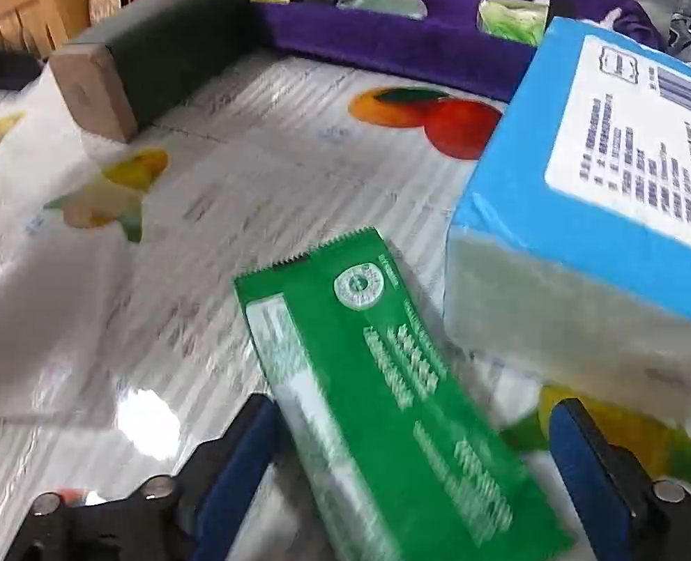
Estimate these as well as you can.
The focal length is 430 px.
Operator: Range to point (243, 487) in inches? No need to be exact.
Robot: roughly 4 inches
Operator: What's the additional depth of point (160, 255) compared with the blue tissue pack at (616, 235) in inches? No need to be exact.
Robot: roughly 3 inches
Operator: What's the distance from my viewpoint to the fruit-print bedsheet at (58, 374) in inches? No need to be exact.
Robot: roughly 5 inches
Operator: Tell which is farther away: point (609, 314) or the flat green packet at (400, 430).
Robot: the flat green packet at (400, 430)
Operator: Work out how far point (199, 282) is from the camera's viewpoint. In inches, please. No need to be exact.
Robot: roughly 6 inches
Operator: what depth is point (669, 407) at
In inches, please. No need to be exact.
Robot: roughly 4 inches
